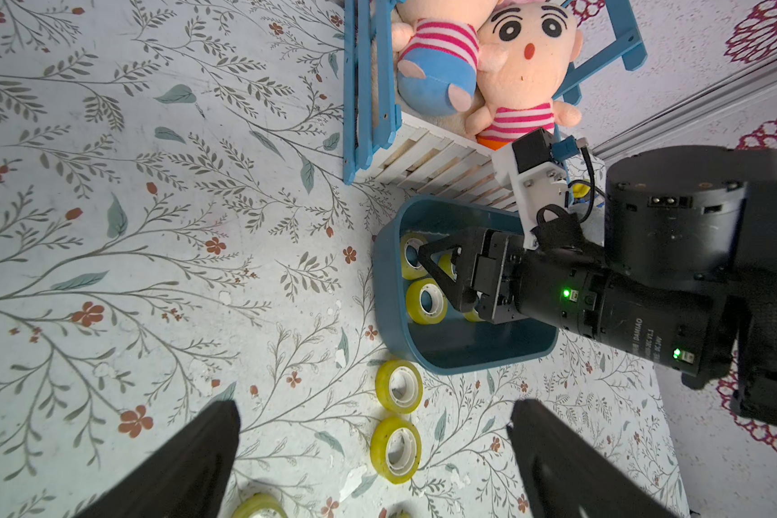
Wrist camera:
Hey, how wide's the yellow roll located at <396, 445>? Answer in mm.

~53 mm

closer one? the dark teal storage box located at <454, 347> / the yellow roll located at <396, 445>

The yellow roll

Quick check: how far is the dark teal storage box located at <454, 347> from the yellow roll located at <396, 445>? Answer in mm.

~122 mm

